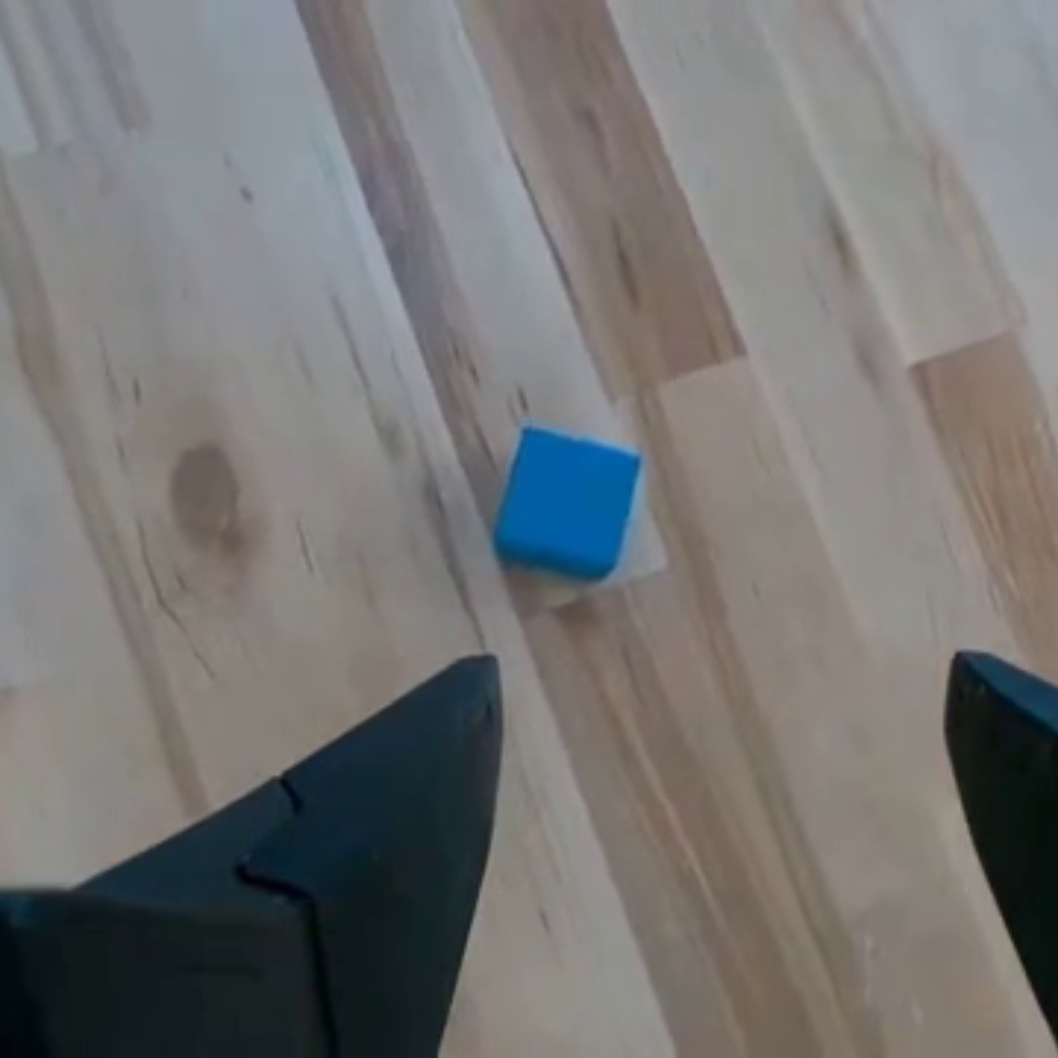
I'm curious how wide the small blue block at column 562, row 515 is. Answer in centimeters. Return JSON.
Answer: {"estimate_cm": 3.0}
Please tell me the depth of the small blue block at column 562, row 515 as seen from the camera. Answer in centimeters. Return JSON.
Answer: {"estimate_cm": 23.4}
